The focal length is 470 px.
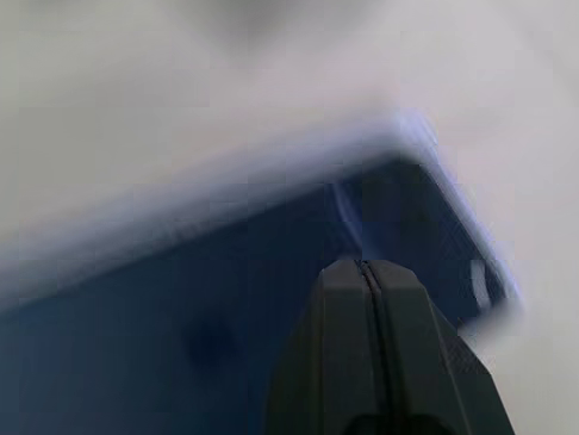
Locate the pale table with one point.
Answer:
[561, 98]

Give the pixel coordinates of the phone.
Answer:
(180, 360)

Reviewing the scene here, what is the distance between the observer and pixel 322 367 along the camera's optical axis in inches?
2.38

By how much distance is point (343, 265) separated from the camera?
84 mm

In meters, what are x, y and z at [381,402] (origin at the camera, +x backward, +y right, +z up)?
(-0.058, 0.012, -0.024)

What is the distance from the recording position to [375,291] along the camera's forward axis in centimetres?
7.3

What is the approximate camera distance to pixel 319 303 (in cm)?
7.1

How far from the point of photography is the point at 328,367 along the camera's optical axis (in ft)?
0.20

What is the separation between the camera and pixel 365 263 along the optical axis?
0.09m

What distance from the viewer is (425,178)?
170 millimetres

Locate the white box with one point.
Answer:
(157, 212)

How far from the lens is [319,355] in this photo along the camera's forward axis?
0.06 m
